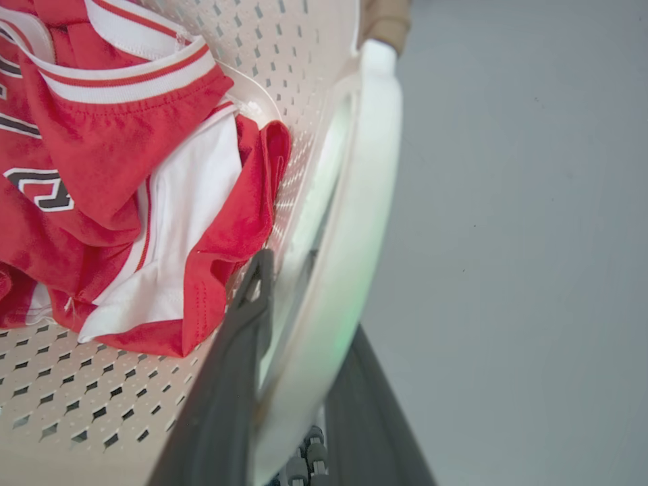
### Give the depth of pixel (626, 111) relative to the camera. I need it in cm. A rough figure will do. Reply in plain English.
Measured from the camera, pixel (626, 111) is 36 cm away.

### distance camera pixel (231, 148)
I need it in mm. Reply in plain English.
From where the picture was taken, pixel (231, 148) is about 202 mm away.

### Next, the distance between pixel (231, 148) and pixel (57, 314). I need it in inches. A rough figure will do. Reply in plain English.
The estimated distance from pixel (57, 314) to pixel (231, 148) is 6 in.

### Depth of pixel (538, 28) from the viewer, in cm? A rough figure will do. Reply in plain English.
The z-distance from the camera to pixel (538, 28) is 35 cm.

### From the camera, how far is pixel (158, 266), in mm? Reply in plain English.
The distance from the camera to pixel (158, 266) is 193 mm.

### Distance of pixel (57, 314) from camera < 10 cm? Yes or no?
No

